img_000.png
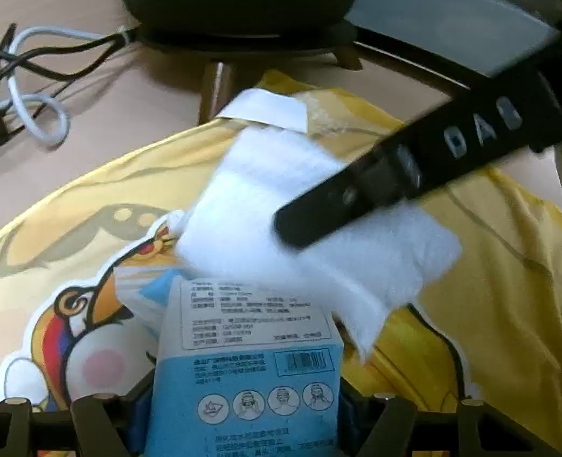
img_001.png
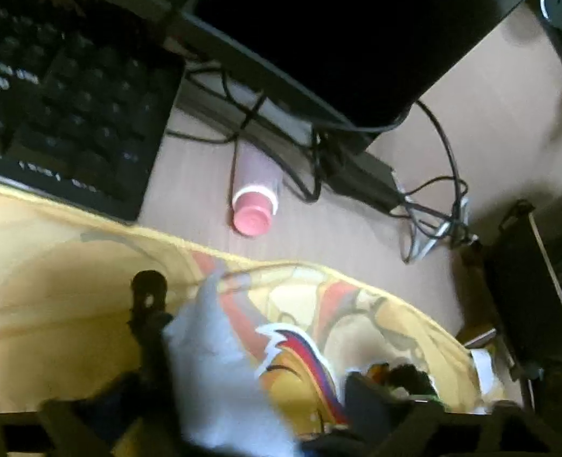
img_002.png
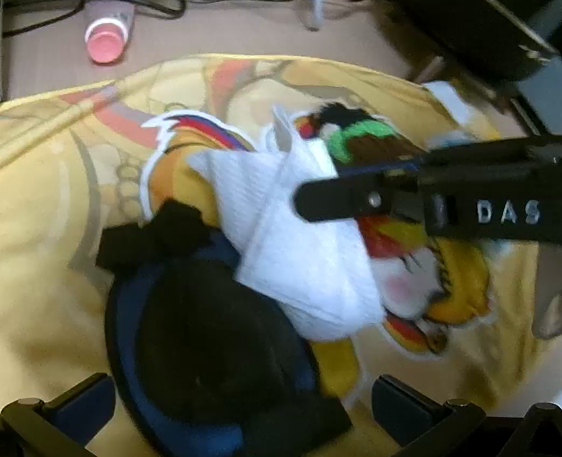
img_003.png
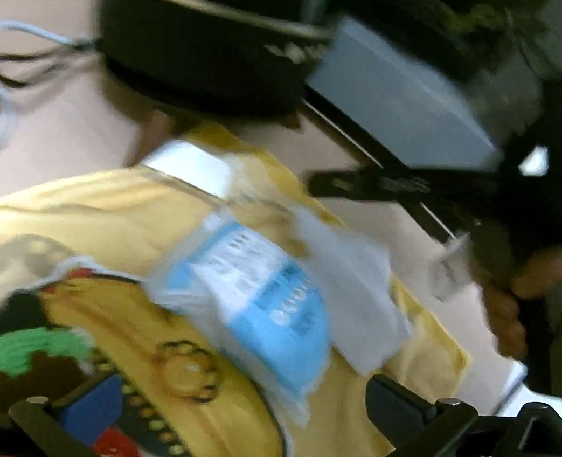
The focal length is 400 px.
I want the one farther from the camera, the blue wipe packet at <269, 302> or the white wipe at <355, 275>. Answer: the white wipe
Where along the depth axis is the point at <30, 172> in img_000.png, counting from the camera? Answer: 10.5 inches
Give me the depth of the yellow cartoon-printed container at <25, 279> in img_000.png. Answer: 7.5 inches
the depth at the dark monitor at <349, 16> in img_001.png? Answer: 8.8 inches
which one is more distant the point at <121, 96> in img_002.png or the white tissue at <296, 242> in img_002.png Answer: the point at <121, 96> in img_002.png
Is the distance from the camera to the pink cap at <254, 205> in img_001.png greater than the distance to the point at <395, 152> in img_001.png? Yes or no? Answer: no
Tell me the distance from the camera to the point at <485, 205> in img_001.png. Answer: 22.4 inches
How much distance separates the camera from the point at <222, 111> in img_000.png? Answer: 11.4 inches
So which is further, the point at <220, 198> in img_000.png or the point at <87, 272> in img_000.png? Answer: the point at <87, 272> in img_000.png
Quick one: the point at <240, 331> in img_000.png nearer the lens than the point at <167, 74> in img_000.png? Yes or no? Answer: yes
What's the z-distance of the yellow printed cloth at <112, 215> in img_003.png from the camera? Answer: 10.6 inches
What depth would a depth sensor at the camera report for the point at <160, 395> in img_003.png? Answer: 8.1 inches
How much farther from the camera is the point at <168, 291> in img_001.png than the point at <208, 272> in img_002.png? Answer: 1.5 inches
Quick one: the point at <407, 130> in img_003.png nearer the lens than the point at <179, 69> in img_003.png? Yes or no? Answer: no
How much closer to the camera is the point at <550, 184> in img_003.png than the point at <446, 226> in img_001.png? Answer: 8.9 inches
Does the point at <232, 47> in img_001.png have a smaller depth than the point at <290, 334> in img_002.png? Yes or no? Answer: no
